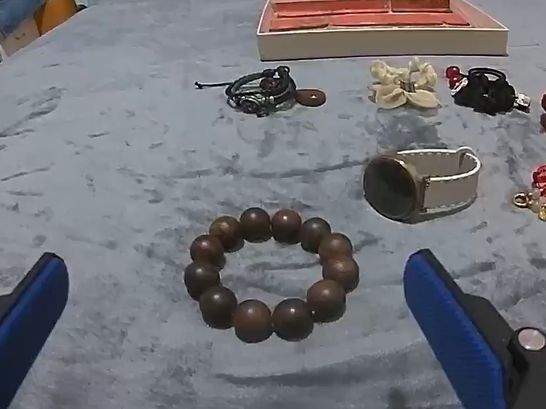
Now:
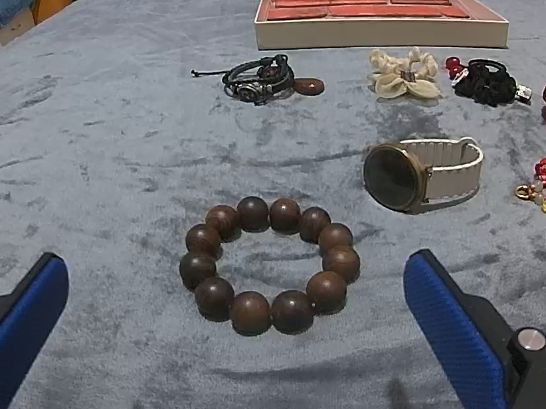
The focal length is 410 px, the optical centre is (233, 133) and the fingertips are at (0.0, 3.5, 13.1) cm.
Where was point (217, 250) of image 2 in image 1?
[220, 260]
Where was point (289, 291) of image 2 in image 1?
[290, 299]
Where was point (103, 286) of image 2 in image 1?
[110, 294]
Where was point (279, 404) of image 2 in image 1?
[280, 407]
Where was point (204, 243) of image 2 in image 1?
[207, 253]
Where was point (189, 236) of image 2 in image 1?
[193, 246]
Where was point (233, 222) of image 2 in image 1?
[236, 233]
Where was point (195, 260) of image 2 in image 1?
[199, 270]
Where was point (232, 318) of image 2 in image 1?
[235, 325]
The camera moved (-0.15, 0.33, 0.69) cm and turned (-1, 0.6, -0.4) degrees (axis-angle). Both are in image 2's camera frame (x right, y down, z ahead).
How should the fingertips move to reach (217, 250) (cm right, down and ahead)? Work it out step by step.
In image 1: (220, 260)
Lens distortion: small
With the camera's turn undone = (220, 260) rotated by (1, -0.6, 0.4) degrees = (215, 252)
Shift in x = 215 - 217 = -2 px, too small to triangulate
Depth by eye ≈ 21.7 cm
Right of the camera ≈ -0.9 cm
Down from the camera ≈ 6.4 cm
From the fingertips = (right, down, depth) - fingertips = (-0.9, 6.4, 21.7) - (0.0, 3.5, 13.1) = (-0.9, 2.9, 8.6) cm
Between the fingers? no
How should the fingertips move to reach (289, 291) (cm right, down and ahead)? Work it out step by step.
In image 1: (290, 299)
Lens distortion: too large to triangulate
Depth by eye ≈ 17.8 cm
Right of the camera ≈ 2.6 cm
Down from the camera ≈ 7.3 cm
From the fingertips = (right, down, depth) - fingertips = (2.6, 7.3, 17.8) - (0.0, 3.5, 13.1) = (2.6, 3.8, 4.7) cm
Between the fingers? no
